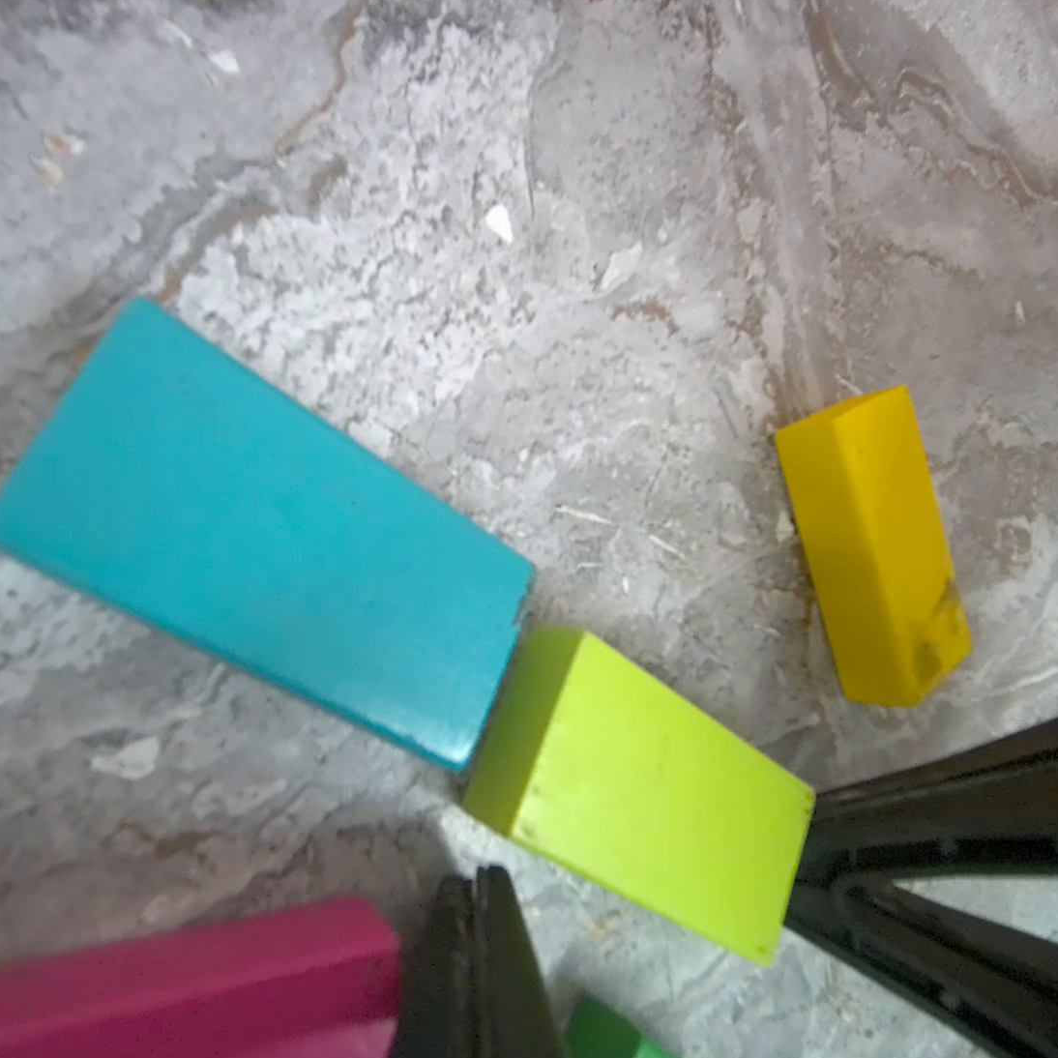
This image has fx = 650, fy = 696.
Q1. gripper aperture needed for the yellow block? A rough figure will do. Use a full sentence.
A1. A gripper closing on the yellow block needs an opening of about 0.03 metres.

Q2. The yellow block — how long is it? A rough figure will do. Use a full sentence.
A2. Taking its longest dimension, the yellow block measures about 0.06 metres.

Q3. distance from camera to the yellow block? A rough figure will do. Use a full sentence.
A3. Relative to the camera, the yellow block sits at a depth of 0.13 metres.

